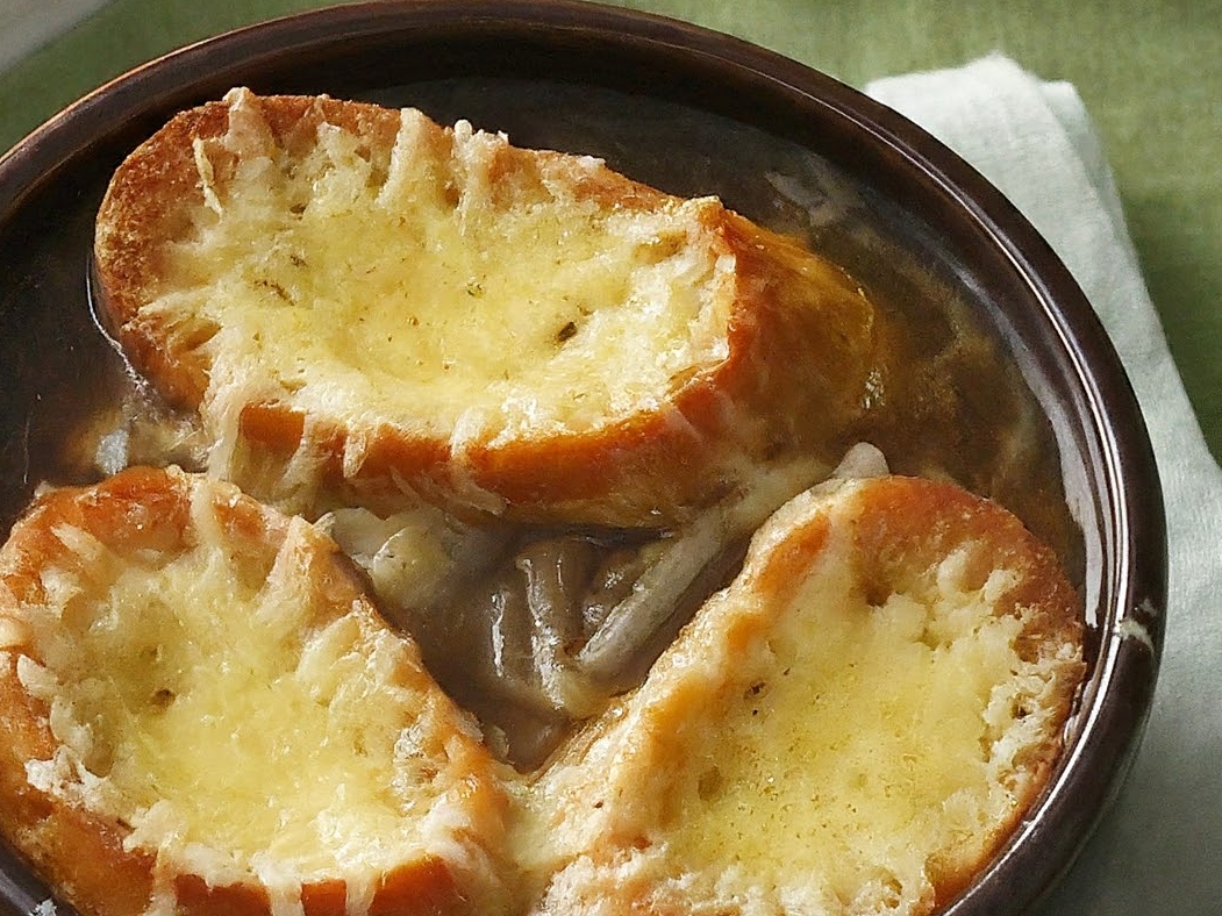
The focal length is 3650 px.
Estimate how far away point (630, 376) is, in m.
0.377
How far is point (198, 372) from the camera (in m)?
0.381
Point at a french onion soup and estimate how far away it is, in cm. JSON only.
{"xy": [502, 592], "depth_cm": 37.7}
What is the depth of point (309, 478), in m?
0.375
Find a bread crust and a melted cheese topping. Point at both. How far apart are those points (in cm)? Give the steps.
Bread crust: pixel (522, 462), depth ≈ 37.3 cm
Melted cheese topping: pixel (435, 286), depth ≈ 38.8 cm
Difference in the image plane ≈ 2.1 cm
Depth difference = 38.8 - 37.3 = 1.5 cm
Straight-line distance = √(difference in the image plane² + depth difference²) = √(2.1² + 1.5²) = 2.6 cm
